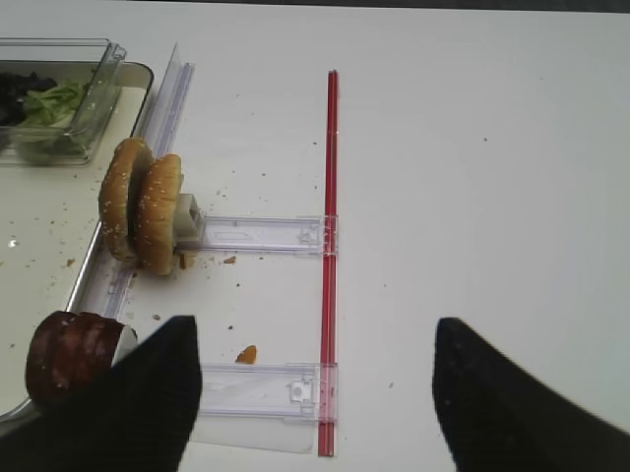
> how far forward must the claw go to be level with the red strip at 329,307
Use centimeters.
22.3 cm or so.
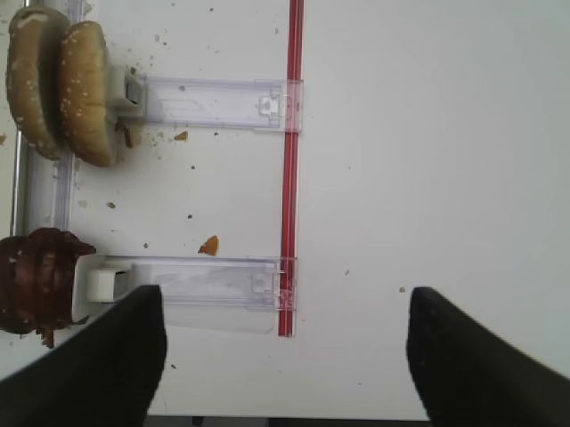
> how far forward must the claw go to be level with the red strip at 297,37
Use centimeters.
25.2 cm or so.
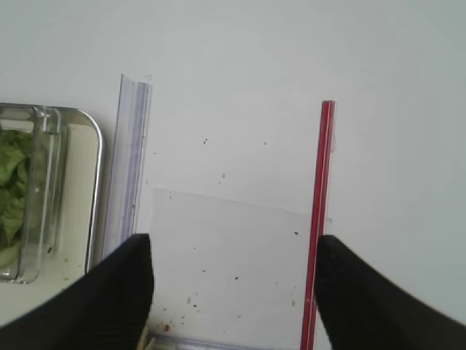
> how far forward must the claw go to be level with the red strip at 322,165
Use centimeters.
18.3 cm or so.
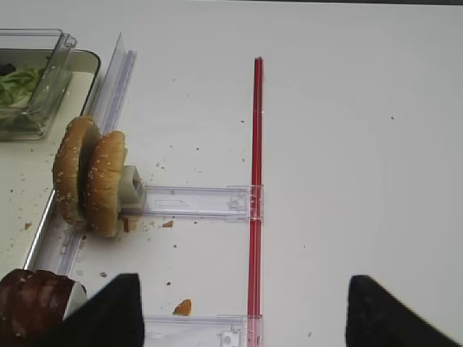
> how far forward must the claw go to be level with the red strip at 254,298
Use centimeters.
19.6 cm or so.
